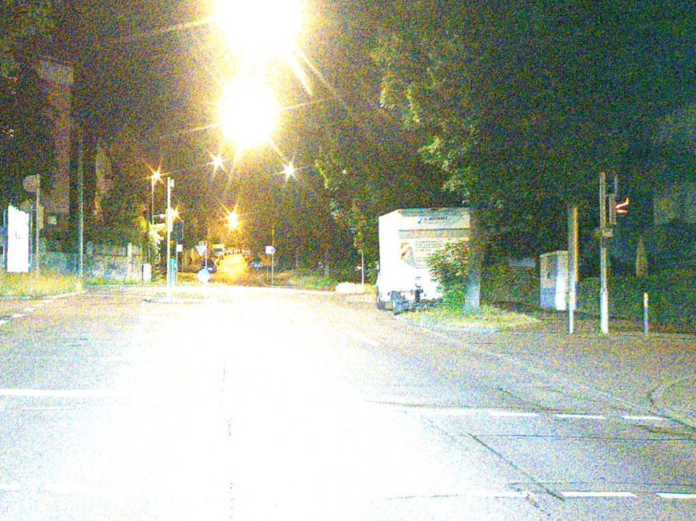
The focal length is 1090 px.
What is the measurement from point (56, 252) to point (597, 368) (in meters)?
54.1

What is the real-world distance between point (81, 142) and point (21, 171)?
1989 centimetres

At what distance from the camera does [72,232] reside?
78217 millimetres

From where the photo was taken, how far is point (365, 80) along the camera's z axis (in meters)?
42.9

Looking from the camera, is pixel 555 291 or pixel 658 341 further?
pixel 555 291

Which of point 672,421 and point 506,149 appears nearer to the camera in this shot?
point 672,421

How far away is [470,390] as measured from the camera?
13.6 metres

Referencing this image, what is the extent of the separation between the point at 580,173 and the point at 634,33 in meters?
3.79

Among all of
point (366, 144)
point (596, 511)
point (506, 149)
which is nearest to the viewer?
point (596, 511)

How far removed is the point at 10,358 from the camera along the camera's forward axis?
1630 cm

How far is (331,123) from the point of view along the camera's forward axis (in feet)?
147

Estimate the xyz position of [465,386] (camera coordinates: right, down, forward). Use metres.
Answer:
(1.51, 1.55, 14.21)

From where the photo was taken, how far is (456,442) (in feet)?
31.7

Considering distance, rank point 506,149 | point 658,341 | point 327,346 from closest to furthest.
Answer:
point 327,346 → point 658,341 → point 506,149

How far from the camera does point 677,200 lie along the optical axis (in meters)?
47.8

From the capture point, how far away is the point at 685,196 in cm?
4708

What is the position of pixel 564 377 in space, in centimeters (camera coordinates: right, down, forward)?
(301, 157, 1547)

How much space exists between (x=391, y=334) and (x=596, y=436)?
14.5 m

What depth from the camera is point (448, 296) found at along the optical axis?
1165 inches

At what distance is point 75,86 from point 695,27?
5246cm

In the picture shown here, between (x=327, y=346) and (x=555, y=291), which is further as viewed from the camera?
(x=555, y=291)

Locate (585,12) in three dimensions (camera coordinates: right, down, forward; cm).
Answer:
(531, -533, 2492)

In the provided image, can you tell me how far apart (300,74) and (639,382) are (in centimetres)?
3223
